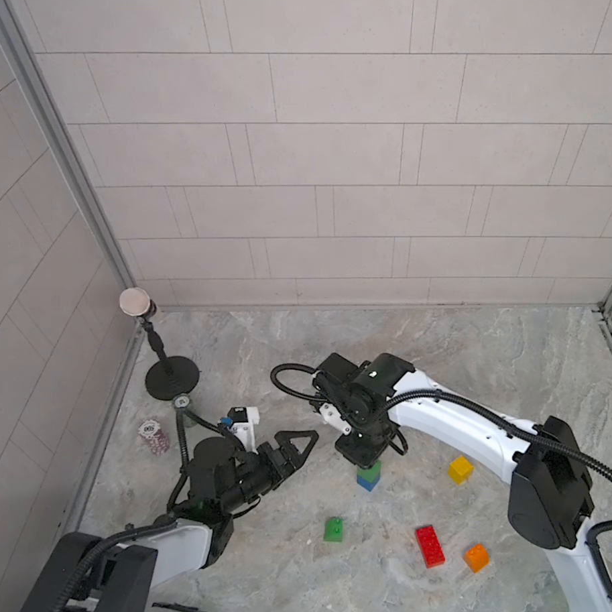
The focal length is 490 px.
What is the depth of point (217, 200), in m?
1.022
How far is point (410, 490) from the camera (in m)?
0.915
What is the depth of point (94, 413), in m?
1.053
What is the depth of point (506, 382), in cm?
107.5
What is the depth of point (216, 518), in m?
0.697
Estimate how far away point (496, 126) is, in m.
0.912
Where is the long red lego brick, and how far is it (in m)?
(427, 538), 0.831 m
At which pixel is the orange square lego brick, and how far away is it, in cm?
(478, 558), 82.2 cm
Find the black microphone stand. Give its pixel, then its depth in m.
(175, 378), 1.060 m
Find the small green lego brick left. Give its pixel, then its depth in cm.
(333, 530), 84.6 cm
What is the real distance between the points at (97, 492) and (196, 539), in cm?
40.0
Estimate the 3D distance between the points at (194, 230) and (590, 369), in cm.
92.4
